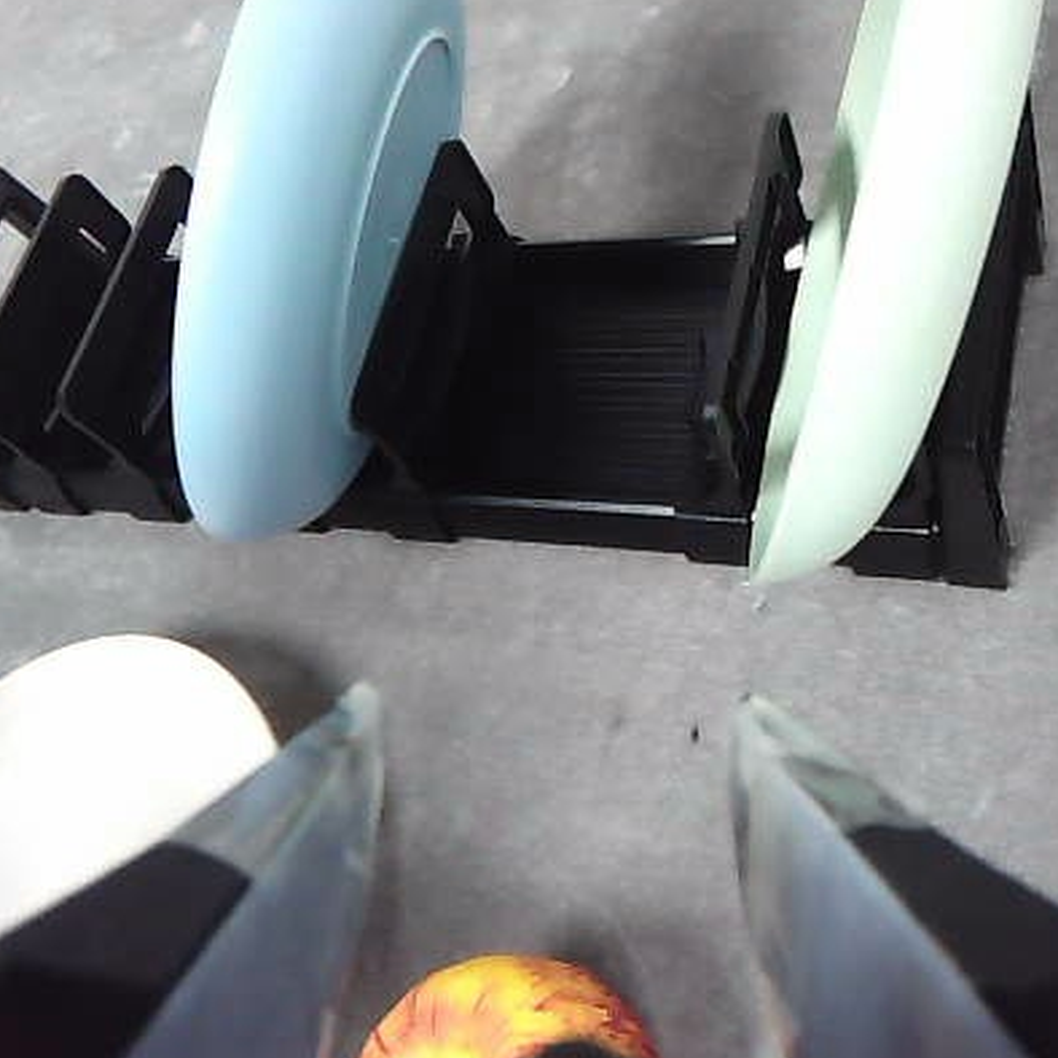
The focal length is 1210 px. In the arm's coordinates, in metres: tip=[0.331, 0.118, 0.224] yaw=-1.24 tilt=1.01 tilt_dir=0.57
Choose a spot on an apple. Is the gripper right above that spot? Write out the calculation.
Apple: pixel (490, 1011)
Where the gripper would land: (846, 1055)
Offset right in the picture ≈ -0.069 m
Offset up in the picture ≈ 0.003 m
Picture right, in the arm's axes = (cos(yaw), sin(yaw)) = (cos(-1.24), sin(-1.24)) = (0.325, -0.946)
Picture up, in the arm's axes = (-sin(yaw), cos(yaw)) = (0.946, 0.325)
Move = offset right × picture right + offset up × picture up = -0.069 × (0.325, -0.946) + 0.003 × (0.946, 0.325) = (-0.020, 0.066) m
Target = tip + move = (0.331, 0.118) + (-0.020, 0.066) = (0.311, 0.184) m
Length of the move = √((-0.020)² + 0.066²) = 0.069 m
Lined up (within 0.02 m)? 0.069 ≥ 0.02, so no
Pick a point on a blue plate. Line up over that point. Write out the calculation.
Blue plate: pixel (339, 81)
Where the gripper would land: (846, 1055)
Offset right in the picture ≈ -0.064 m
Offset up in the picture ≈ 0.182 m
Picture right, in the arm's axes = (cos(yaw), sin(yaw)) = (cos(-1.24), sin(-1.24)) = (0.325, -0.946)
Picture up, in the arm's axes = (-sin(yaw), cos(yaw)) = (0.946, 0.325)
Move = offset right × picture right + offset up × picture up = -0.064 × (0.325, -0.946) + 0.182 × (0.946, 0.325) = (0.151, 0.120) m
Target = tip + move = (0.331, 0.118) + (0.151, 0.120) = (0.482, 0.238) m
Length of the move = √(0.151² + 0.120²) = 0.193 m
Lined up to begin with (within 0.02 m)? 0.193 ≥ 0.02, so no
